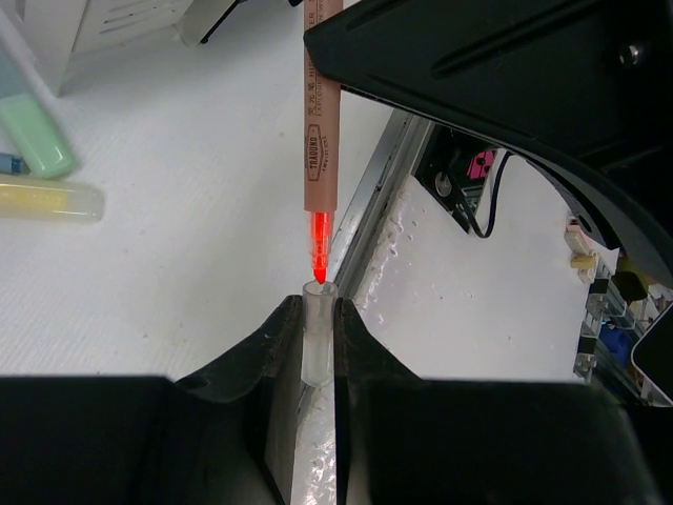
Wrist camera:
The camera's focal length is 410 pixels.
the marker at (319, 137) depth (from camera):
12.4 cm
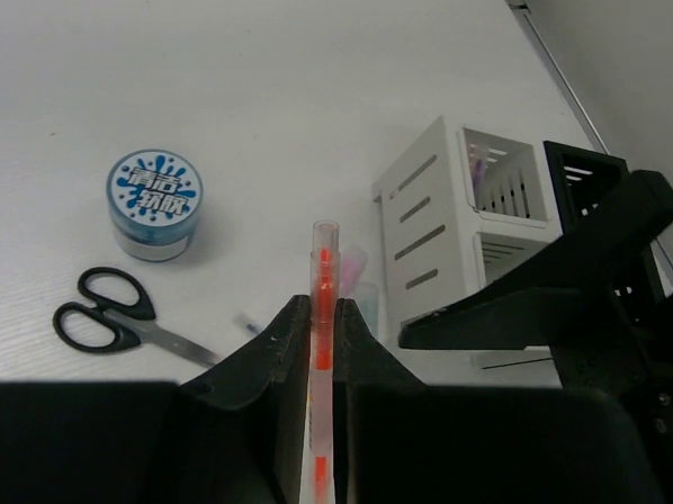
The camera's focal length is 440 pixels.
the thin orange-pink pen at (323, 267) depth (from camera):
13.5 cm
